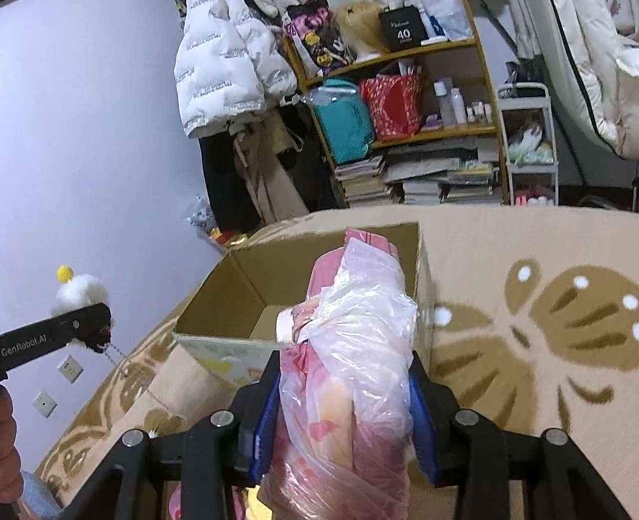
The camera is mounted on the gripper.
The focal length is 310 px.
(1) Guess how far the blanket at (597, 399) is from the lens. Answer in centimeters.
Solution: About 16.6 centimetres.
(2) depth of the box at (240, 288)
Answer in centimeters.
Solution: About 40.2 centimetres.
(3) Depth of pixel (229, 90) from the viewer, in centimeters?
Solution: About 87.7 centimetres.
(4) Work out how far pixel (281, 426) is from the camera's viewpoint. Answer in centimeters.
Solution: About 8.9 centimetres.
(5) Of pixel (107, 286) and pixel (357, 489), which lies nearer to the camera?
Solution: Pixel (357, 489).
